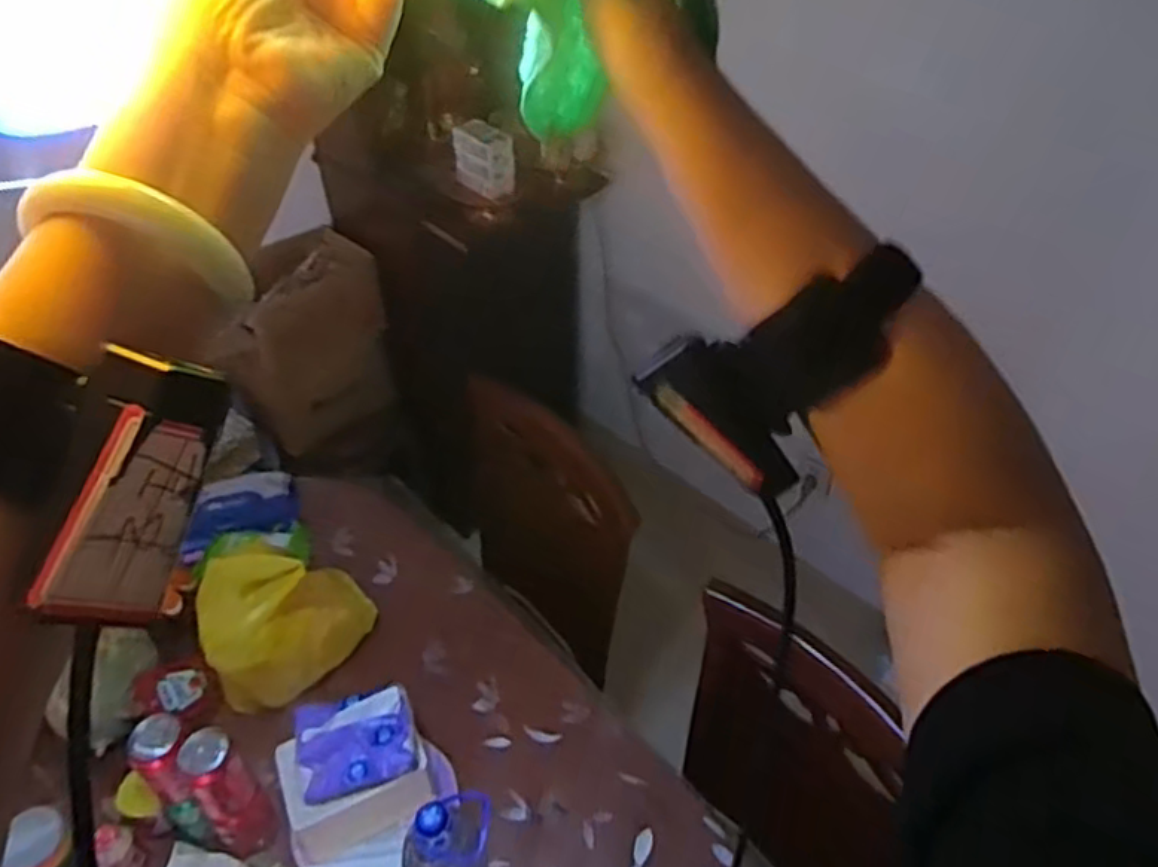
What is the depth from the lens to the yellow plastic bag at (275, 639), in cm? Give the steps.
Opposite edges: (195, 616), (377, 616)
Actual size parallel to the image plane ≈ 26.7 cm
Apparent size = 377 - 195 = 182 px
Focal length ≈ 840 px
Depth = focal length × actual size / apparent size = 840 × 26.7 / 182 = 123.2 cm
